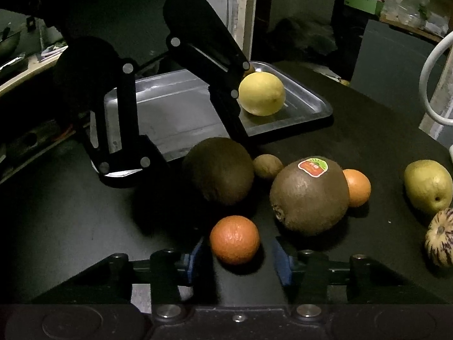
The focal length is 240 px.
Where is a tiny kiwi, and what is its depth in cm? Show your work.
Position in the image: (268, 166)
Edge pixels: (258, 176), (275, 156)
Size in the image = √((275 - 258)² + (176 - 156)²) = 26 px
Physical size ≈ 2.3 cm
Distance from the camera = focal length × physical size / size in the image = 240 × 2.3 / 26 = 21.2 cm
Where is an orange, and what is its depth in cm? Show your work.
Position in the image: (235, 239)
Edge pixels: (210, 245), (259, 235)
Size in the image = √((259 - 210)² + (245 - 235)²) = 50 px
Physical size ≈ 3.3 cm
Distance from the camera = focal length × physical size / size in the image = 240 × 3.3 / 50 = 15.8 cm
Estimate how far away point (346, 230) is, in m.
0.186
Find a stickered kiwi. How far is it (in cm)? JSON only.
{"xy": [310, 196], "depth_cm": 15.1}
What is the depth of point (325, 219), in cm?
15.2
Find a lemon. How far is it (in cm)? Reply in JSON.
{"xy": [261, 93], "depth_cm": 25.2}
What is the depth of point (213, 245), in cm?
15.4
